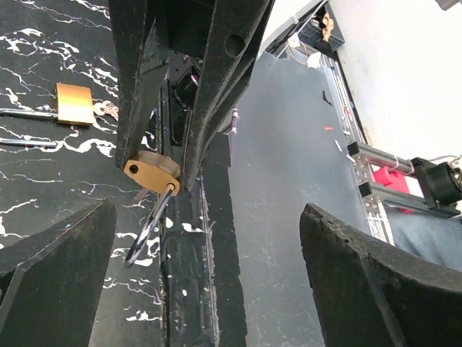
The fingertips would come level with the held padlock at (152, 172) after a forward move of 0.032 metres.
